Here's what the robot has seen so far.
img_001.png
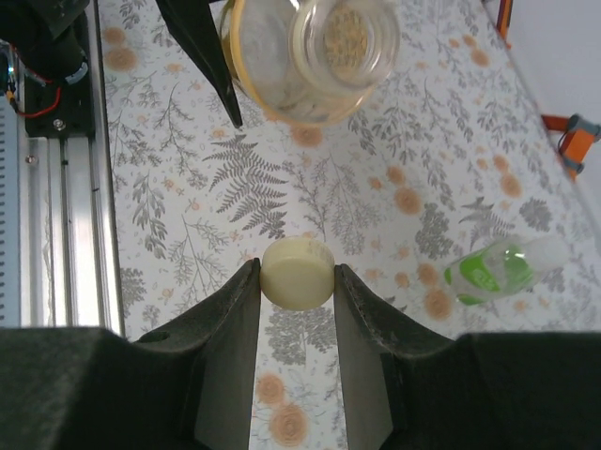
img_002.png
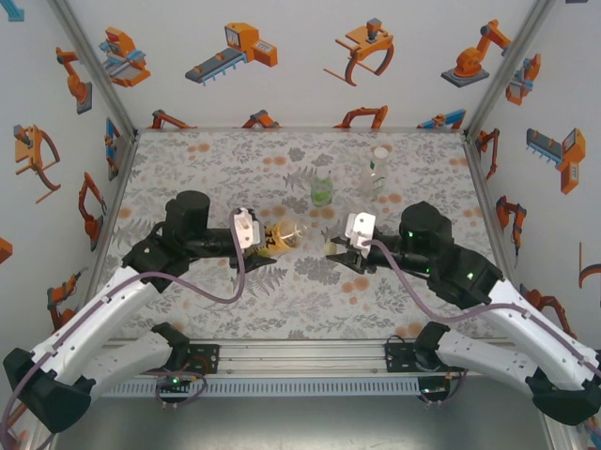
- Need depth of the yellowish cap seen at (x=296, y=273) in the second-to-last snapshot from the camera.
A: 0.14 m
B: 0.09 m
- A
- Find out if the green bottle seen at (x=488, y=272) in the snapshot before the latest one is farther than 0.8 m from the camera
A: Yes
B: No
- B
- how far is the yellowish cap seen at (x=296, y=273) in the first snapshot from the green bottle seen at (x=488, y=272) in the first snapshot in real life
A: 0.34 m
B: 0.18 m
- A
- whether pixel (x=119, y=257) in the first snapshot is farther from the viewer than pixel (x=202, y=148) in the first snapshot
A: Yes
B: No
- B
